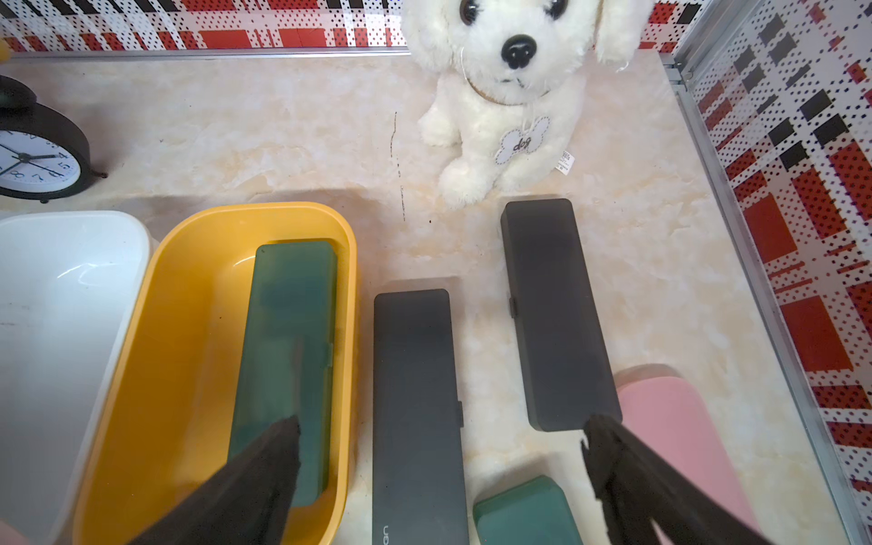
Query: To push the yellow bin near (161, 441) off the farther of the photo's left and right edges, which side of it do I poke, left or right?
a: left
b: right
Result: a
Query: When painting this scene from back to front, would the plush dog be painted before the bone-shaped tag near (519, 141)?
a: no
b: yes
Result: a
